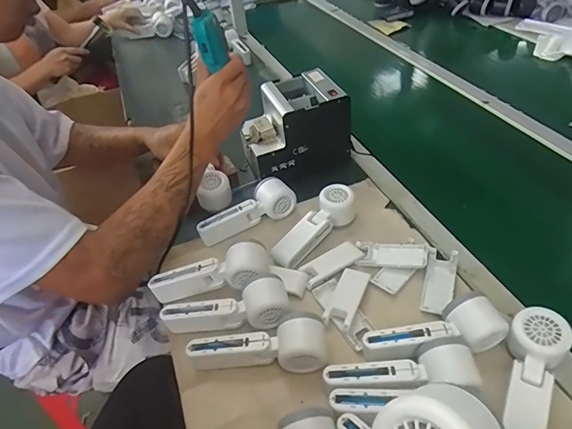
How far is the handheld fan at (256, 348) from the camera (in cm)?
48.0
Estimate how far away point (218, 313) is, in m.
0.50
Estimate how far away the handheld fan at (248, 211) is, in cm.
66.4
